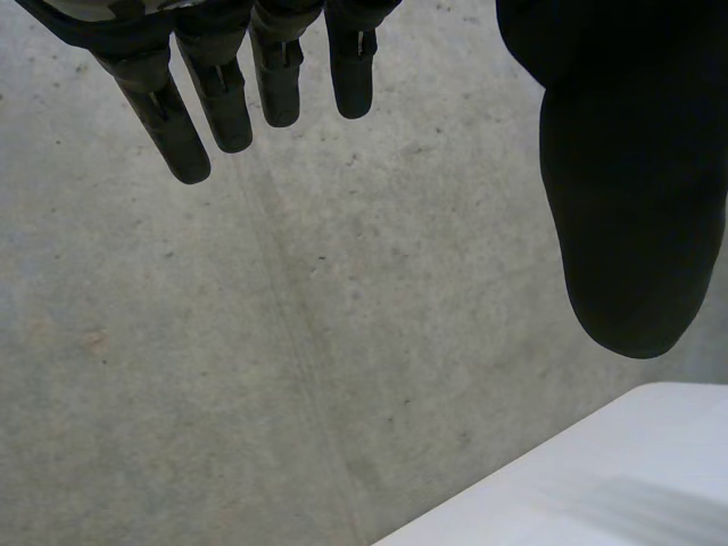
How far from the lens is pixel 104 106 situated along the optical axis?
614mm

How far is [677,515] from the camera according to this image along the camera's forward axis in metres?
0.488

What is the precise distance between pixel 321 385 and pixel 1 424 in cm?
38.8

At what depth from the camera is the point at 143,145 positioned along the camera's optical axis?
625mm

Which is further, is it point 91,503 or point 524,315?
point 524,315

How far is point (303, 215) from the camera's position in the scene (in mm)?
696

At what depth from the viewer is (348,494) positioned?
25.66 inches

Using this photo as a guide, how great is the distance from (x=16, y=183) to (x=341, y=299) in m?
0.455

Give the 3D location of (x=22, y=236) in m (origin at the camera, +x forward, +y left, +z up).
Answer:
(0.555, 0.430, 0.051)

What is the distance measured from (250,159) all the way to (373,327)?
0.320 metres

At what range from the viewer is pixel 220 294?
63.2 cm

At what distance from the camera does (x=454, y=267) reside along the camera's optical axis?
0.782 m

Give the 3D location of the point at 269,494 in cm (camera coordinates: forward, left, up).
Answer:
(61.2, 13.2, -30.0)

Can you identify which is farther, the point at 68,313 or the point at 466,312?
the point at 466,312

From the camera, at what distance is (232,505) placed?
593 mm

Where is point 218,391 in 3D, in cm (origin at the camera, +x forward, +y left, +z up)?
(61.0, 20.0, -15.8)

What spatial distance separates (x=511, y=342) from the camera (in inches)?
31.51

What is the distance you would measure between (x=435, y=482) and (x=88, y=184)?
26.28 inches

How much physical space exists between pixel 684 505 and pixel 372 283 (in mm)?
481

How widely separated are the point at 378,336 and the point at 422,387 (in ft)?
0.368

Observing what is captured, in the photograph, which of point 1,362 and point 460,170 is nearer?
point 1,362
